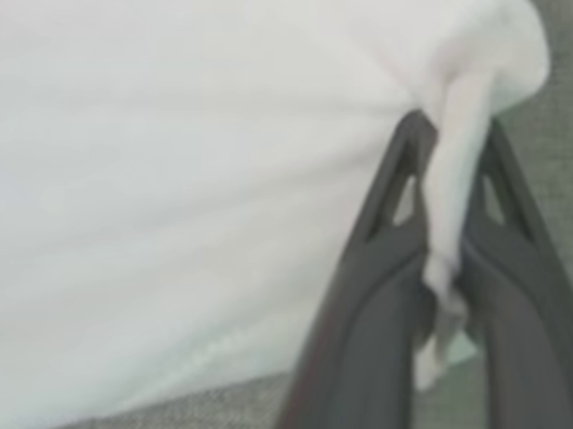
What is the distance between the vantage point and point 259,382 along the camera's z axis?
0.440 feet

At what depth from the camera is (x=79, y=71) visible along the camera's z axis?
12.9cm

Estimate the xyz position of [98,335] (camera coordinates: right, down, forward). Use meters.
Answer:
(-0.031, 0.020, 0.136)

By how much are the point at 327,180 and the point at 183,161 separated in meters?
0.025

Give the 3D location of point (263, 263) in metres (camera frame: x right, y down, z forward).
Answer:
(-0.003, 0.007, 0.124)

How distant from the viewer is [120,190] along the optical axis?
0.130m

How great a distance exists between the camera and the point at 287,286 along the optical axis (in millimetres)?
122

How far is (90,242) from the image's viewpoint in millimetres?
133

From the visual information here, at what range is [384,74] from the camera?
0.366 ft

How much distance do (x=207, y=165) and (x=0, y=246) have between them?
40 millimetres

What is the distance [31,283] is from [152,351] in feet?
0.080

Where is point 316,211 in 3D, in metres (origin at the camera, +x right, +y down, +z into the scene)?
(0.005, -0.001, 0.120)

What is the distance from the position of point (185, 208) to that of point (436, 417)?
55mm

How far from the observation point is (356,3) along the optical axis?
0.363 ft

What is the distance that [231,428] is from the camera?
137mm

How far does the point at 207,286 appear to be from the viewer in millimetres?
128
